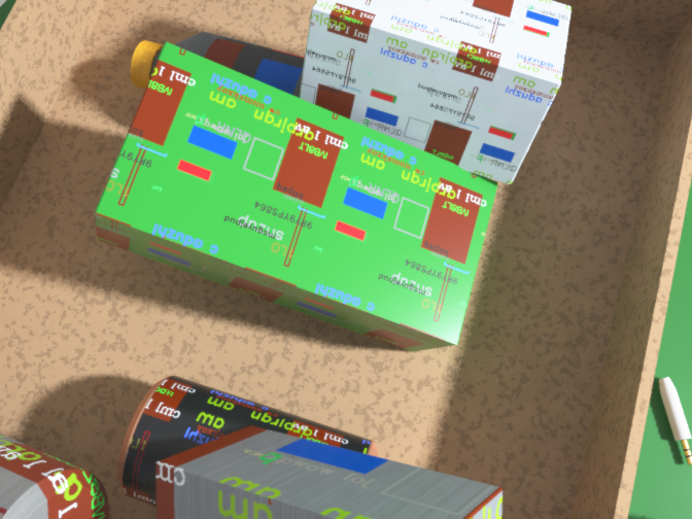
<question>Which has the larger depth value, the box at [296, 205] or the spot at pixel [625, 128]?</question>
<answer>the spot at pixel [625, 128]</answer>
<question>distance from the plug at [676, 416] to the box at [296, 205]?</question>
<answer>approximately 24.5 cm</answer>
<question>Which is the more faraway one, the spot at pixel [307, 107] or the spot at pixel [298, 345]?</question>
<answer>the spot at pixel [298, 345]</answer>
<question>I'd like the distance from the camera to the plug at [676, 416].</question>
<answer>approximately 41.1 cm</answer>
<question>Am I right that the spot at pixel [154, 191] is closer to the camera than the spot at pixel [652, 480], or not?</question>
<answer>yep</answer>
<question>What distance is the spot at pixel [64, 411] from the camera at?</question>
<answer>approximately 42.5 cm</answer>
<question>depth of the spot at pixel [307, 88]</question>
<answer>approximately 38.4 cm</answer>
